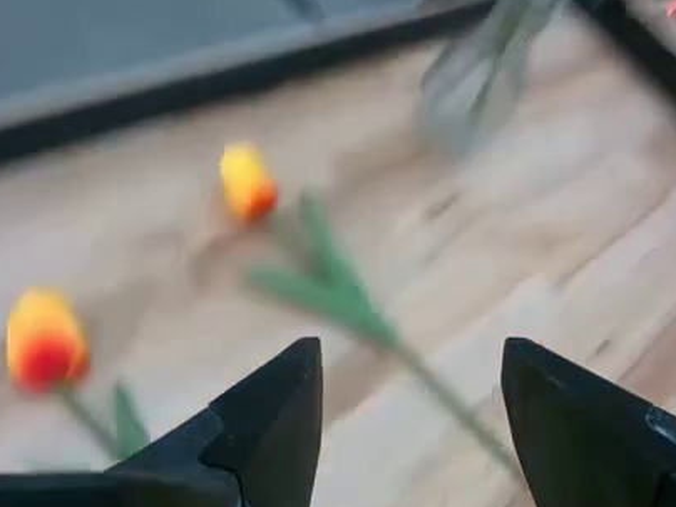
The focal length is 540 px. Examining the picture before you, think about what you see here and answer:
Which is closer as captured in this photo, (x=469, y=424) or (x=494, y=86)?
(x=469, y=424)

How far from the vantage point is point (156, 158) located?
0.36 metres

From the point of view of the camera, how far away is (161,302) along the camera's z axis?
0.31 m

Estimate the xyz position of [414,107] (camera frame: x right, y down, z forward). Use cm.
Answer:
(6.4, -12.1, 45.4)

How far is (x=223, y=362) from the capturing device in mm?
304

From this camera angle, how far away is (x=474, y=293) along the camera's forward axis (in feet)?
1.24

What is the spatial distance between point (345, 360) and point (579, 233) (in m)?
0.24

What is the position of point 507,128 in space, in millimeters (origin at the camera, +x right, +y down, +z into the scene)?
(152, -112, 479)

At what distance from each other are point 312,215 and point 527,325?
17.1 cm

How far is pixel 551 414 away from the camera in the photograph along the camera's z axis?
3.20 inches

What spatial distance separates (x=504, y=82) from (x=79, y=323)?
1.047 ft

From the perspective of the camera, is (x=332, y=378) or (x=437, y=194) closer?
(x=332, y=378)

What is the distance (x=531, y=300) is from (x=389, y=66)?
9.23 inches

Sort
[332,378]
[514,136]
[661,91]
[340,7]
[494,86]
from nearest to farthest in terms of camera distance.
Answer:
[332,378] < [494,86] < [514,136] < [661,91] < [340,7]

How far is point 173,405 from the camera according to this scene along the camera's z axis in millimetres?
285

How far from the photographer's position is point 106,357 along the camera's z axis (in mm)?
288

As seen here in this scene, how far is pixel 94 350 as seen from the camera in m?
0.29

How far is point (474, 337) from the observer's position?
35.9cm

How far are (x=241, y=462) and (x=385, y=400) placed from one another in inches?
10.60

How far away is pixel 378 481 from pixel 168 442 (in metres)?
0.25

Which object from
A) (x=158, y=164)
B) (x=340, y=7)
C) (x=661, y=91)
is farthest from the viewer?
(x=340, y=7)

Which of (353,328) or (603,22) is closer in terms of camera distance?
(353,328)

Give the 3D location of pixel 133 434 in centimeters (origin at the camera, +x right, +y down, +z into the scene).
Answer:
(-10.2, 9.1, 27.2)
